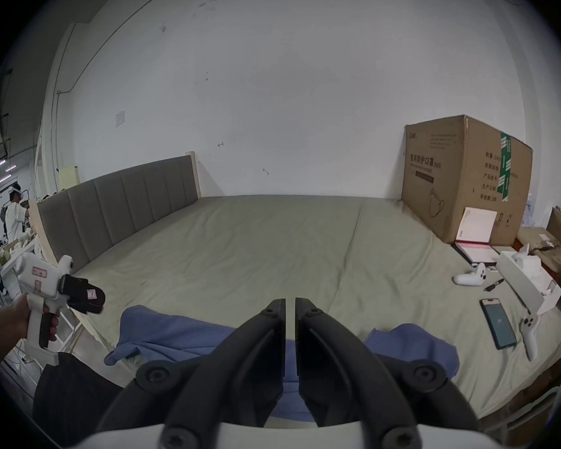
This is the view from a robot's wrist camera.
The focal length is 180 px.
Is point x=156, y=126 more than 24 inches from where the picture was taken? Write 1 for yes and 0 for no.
1
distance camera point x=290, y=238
Measured from the camera, point x=290, y=238 is 25.8 inches away.
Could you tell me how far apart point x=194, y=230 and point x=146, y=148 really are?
In the real scene, point x=194, y=230 and point x=146, y=148 are separated by 51.7 inches, point to point.
